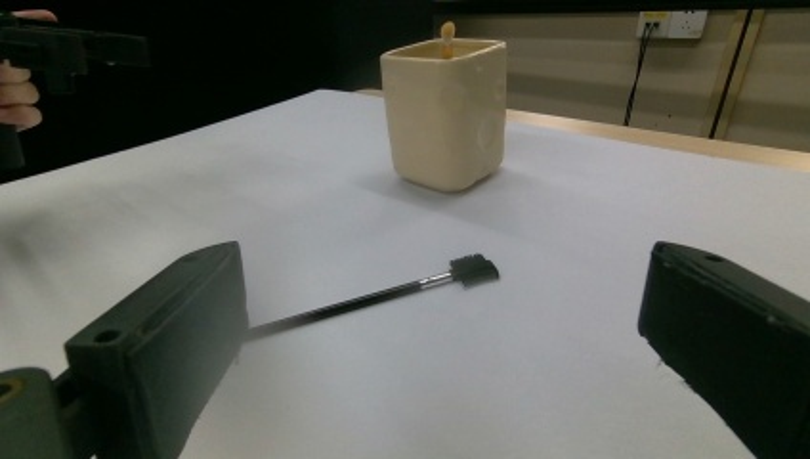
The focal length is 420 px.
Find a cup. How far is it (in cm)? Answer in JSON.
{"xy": [446, 92], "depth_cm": 30.3}
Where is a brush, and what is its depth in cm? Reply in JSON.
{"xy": [474, 270], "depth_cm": 26.3}
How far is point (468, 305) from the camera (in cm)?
24.1
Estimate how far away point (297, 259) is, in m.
0.297
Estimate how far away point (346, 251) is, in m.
0.298
